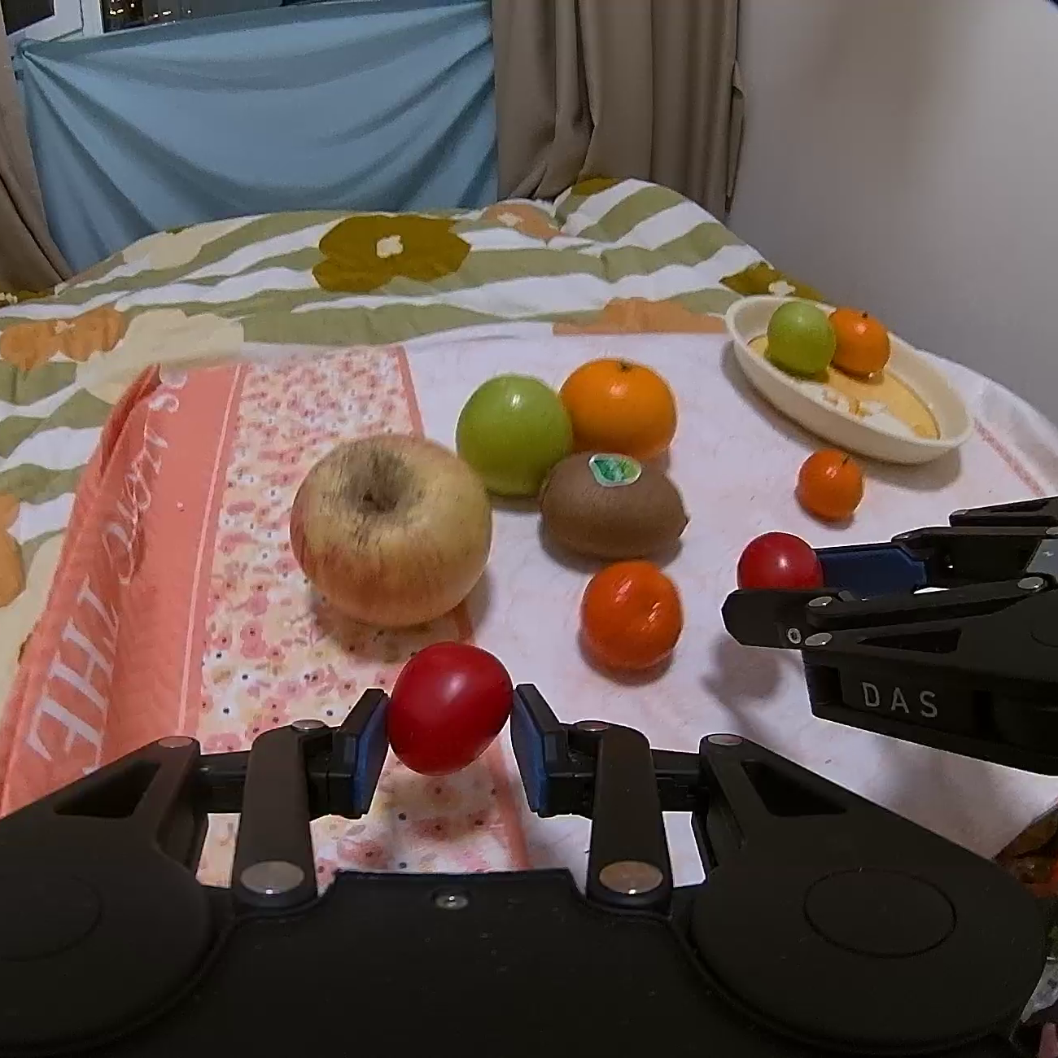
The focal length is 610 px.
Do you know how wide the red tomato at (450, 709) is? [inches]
Looks like 1.1 inches.
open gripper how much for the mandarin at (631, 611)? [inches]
That'd be about 1.5 inches.
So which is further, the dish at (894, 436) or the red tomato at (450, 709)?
My answer is the dish.
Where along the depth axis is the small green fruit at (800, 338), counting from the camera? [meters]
Estimated at 0.347 meters.
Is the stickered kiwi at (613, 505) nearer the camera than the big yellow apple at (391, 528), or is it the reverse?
The big yellow apple is nearer the lens.
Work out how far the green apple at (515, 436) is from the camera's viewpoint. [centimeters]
26.0 centimeters, roughly.
